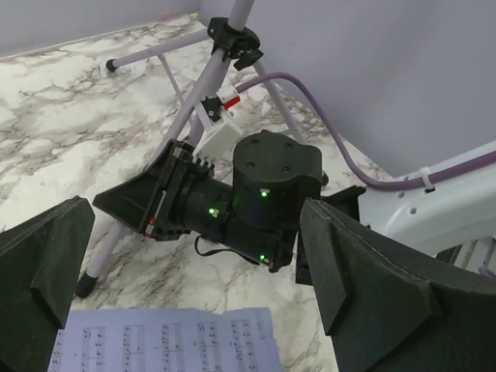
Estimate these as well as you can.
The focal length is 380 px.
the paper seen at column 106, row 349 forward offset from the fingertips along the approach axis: 20 millimeters
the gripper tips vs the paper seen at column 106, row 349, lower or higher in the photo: higher
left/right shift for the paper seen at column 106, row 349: left: 102 millimeters
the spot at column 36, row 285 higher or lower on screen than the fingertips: lower
